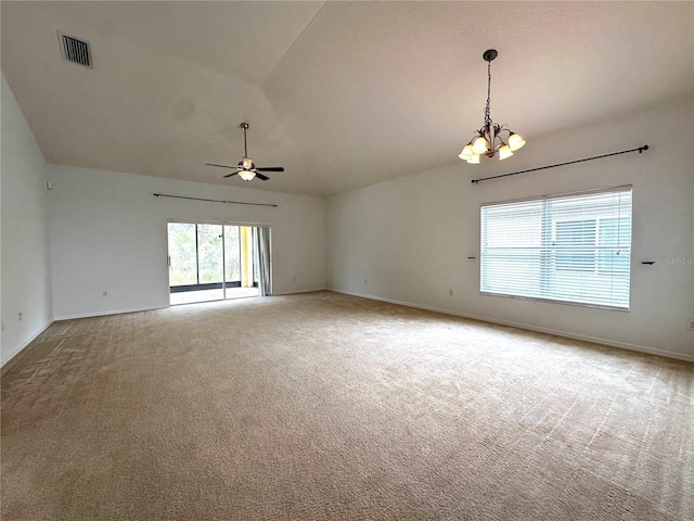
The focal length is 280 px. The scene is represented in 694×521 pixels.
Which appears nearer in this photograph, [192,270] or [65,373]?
[65,373]

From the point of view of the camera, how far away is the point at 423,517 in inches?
53.1

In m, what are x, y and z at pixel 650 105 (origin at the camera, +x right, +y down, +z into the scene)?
(3.67, -1.87, 3.44)

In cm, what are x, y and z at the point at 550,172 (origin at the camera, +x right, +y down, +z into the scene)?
(305, -133, 426)

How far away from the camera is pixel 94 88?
12.5 ft

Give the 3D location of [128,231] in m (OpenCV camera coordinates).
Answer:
(-4.57, -0.60, 5.93)

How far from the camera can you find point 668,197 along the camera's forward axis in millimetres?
3352

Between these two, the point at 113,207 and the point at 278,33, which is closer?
the point at 278,33

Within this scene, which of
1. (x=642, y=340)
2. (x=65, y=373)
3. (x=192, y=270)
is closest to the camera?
(x=65, y=373)

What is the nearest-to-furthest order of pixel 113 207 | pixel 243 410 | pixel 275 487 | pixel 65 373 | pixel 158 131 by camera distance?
pixel 275 487 → pixel 243 410 → pixel 65 373 → pixel 158 131 → pixel 113 207

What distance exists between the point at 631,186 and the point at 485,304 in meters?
2.54

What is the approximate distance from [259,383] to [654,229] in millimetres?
4859

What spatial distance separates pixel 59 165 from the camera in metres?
5.27

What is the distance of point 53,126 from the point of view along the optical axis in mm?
4348

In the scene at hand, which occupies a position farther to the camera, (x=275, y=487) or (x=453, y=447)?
(x=453, y=447)

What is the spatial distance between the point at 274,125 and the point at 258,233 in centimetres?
353

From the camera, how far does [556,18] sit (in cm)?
267

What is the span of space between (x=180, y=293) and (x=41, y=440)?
22.3ft

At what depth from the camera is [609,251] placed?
3758 mm

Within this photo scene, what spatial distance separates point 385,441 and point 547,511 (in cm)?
88

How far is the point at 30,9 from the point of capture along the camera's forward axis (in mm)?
2803

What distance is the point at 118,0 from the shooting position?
8.90 feet

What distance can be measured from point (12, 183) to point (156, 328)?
259 cm
